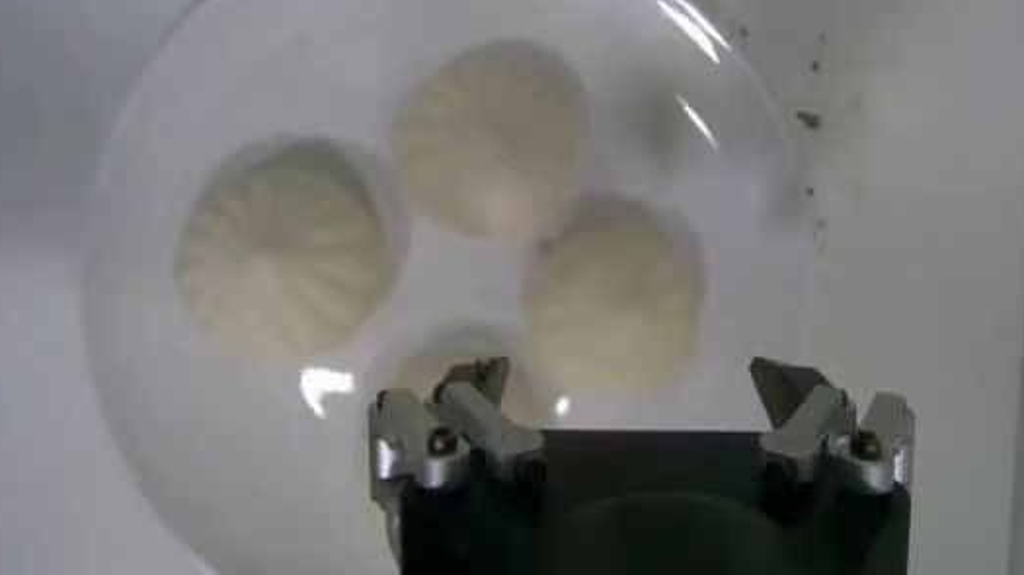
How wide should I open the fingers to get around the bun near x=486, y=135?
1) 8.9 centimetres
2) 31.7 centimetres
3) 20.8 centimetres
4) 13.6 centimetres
1
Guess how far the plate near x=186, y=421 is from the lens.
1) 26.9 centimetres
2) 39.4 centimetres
1
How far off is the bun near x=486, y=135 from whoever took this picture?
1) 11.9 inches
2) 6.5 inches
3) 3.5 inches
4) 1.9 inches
1
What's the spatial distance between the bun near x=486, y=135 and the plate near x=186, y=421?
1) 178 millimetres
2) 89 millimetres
1
